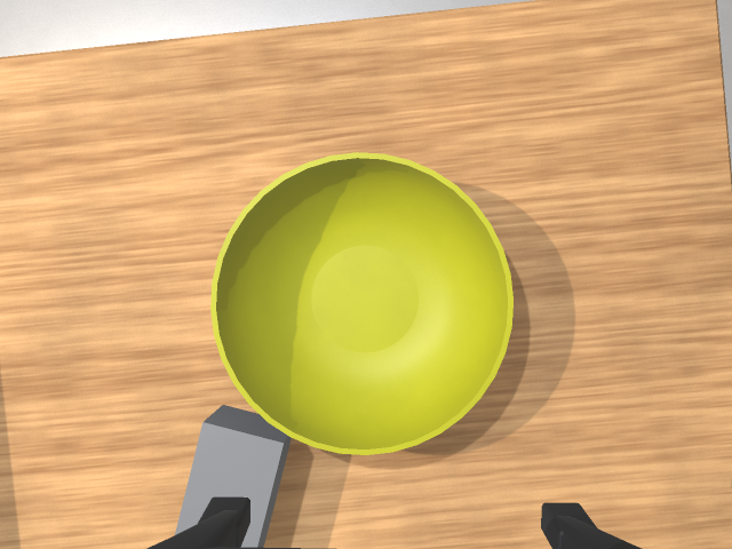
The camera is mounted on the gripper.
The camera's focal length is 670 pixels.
Prompt: Distance, the block at pixel (237, 469) to the bowl at pixel (361, 303)?
Options: 3.9cm | 5.7cm | 8.2cm | 11.8cm
Response: 11.8cm

Prompt: Distance, the spot at (532, 476) to the spot at (142, 264)?
Options: 49.2cm | 27.2cm | 89.0cm | 15.0cm
Response: 27.2cm

Prompt: Distance, the spot at (336, 500) to the spot at (528, 158)?
Options: 24.0cm | 46.8cm
Response: 24.0cm

Prompt: Distance, the spot at (647, 244) to the spot at (133, 263)?
Options: 64.2cm | 31.4cm
Response: 31.4cm

Prompt: Need depth of the block at pixel (237, 469) from the camera.
Options: 25.3cm | 17.2cm | 37.3cm
Response: 37.3cm

Prompt: Work out how far the bowl at pixel (361, 303) is from the camera's viewpoint.
Options: 40.8cm | 72.3cm
Response: 40.8cm

Prompt: Depth to the spot at (647, 244), please.
Options: 190.7cm | 87.8cm | 18.6cm | 40.4cm
Response: 40.4cm

